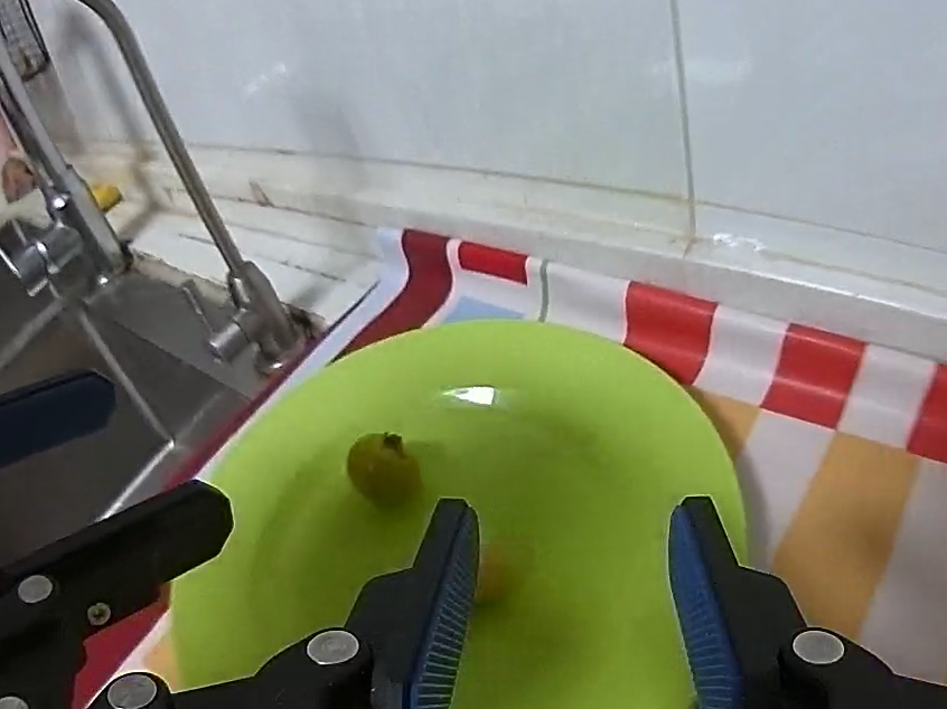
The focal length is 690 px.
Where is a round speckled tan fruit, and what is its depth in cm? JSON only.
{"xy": [380, 463], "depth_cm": 25.0}
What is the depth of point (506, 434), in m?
0.278
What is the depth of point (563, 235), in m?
0.314
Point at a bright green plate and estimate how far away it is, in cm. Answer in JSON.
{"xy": [560, 433], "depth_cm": 27.1}
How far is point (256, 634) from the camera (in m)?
0.218
